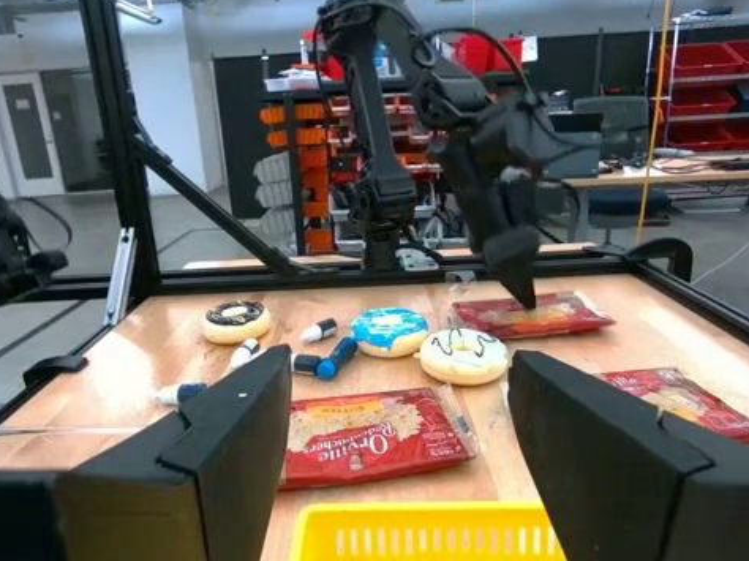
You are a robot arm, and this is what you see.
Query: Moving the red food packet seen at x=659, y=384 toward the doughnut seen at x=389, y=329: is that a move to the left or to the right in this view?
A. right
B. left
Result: B
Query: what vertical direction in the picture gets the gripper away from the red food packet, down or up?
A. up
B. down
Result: A
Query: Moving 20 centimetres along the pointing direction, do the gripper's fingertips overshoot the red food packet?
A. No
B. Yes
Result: A
